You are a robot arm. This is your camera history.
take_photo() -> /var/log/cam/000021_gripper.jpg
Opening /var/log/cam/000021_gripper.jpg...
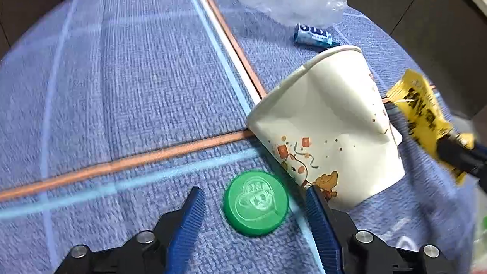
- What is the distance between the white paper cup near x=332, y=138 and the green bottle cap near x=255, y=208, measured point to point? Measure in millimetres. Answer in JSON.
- {"result_mm": 56}
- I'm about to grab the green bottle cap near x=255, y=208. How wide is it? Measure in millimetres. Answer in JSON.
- {"result_mm": 38}
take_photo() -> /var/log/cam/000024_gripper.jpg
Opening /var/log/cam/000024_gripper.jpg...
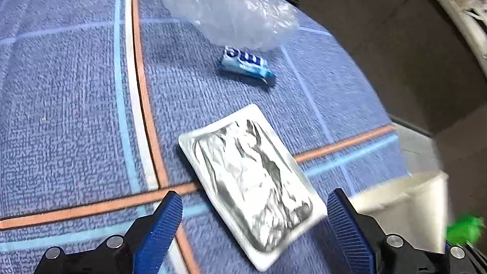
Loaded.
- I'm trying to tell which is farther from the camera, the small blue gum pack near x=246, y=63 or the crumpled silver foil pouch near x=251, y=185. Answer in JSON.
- {"result": "small blue gum pack"}
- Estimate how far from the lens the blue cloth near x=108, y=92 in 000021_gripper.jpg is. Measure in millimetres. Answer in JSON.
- {"result_mm": 147}
